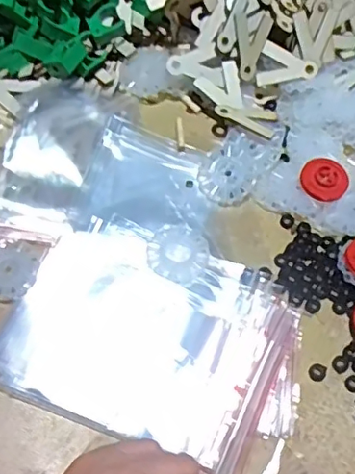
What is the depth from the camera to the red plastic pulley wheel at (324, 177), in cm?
38.8
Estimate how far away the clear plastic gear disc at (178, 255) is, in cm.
35.9
